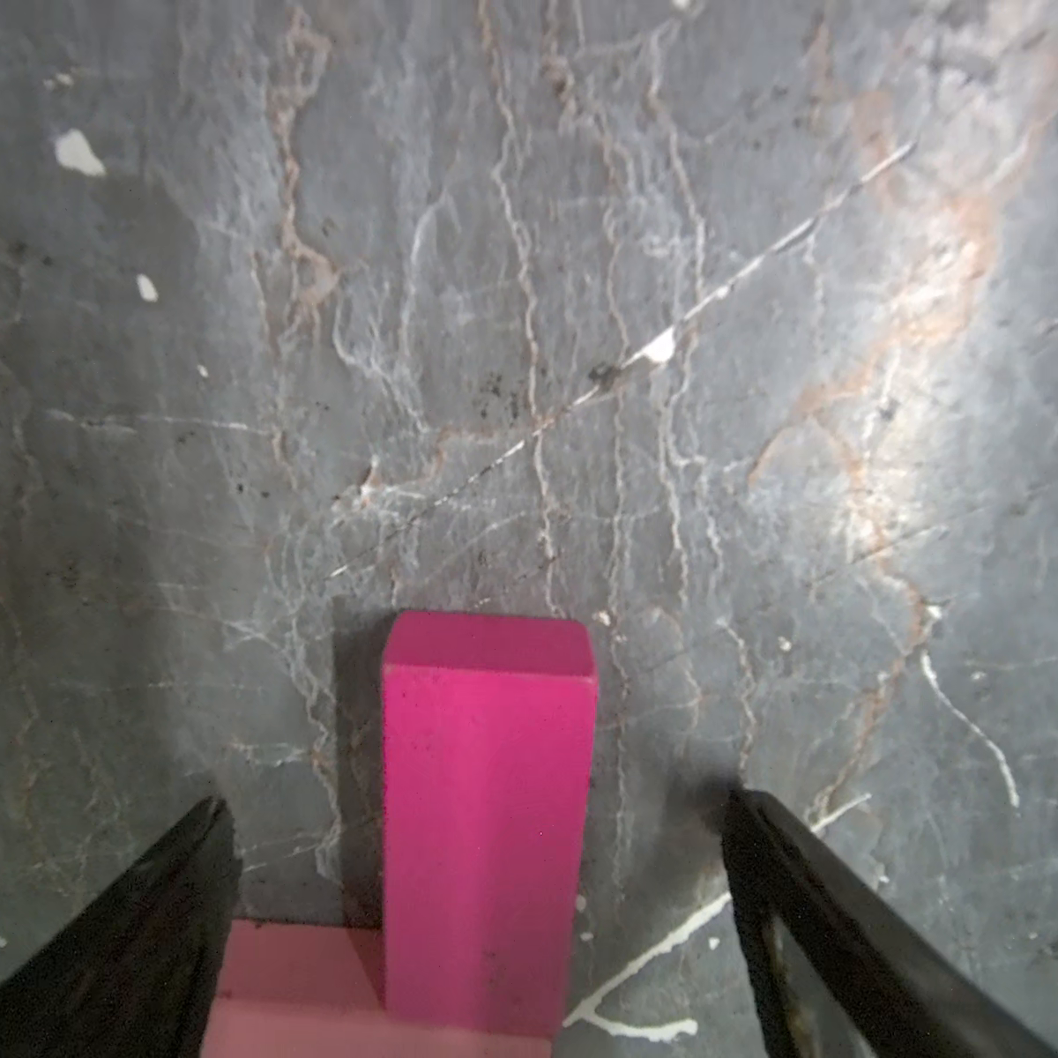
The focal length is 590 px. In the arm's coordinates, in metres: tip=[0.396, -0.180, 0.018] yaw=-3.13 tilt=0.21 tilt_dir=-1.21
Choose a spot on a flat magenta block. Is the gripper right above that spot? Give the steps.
Flat magenta block: at (487, 824)
Spot straight below the gripper: (485, 840)
Gap right in the picture ≈ 0.001 m
Gap up in the picture ≈ 0.012 m
Picture right, in the arm's axes = (cos(yaw), sin(yaw)) = (cos(-3.13), sin(-3.13)) = (-1.000, -0.012)
Picture up, in the arm's axes = (-sin(yaw), cos(yaw)) = (0.012, -1.000)
Move = gap right × picture right + gap up × picture up = 0.001 × (-1.000, -0.012) + 0.012 × (0.012, -1.000) = (-0.001, -0.012) m
Target = tip + move = (0.396, -0.180) + (-0.001, -0.012) = (0.395, -0.192) m
Distance to move = √((-0.001)² + (-0.012)²) = 0.012 m
Lined up (within 0.02 m)? 0.012 < 0.02, so yes
